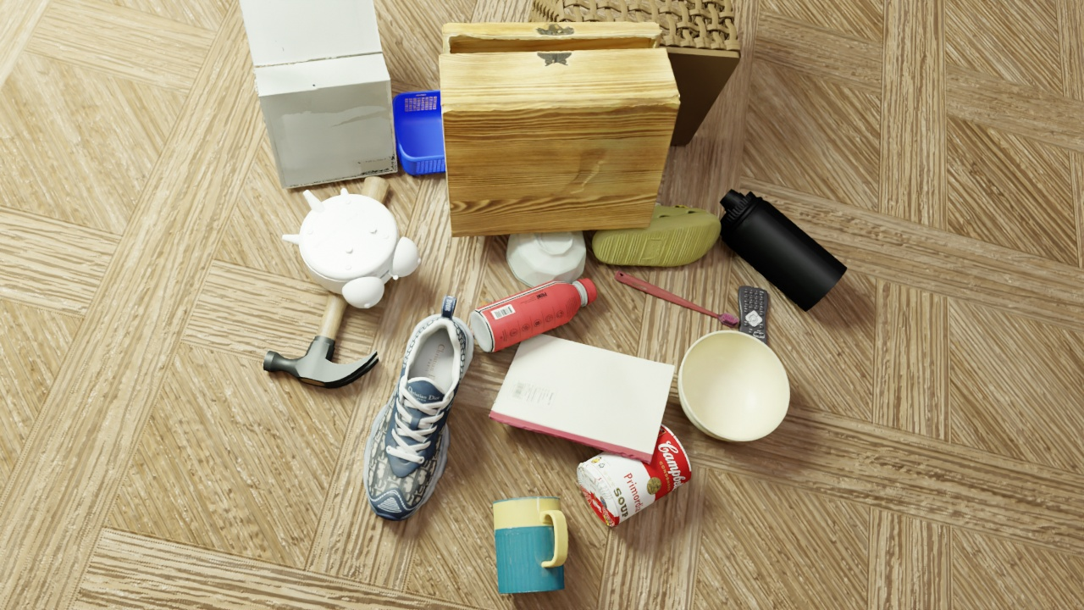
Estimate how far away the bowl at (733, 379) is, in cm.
104.7
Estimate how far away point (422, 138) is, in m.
1.095
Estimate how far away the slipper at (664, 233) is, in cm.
112.5
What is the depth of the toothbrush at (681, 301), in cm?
111.9
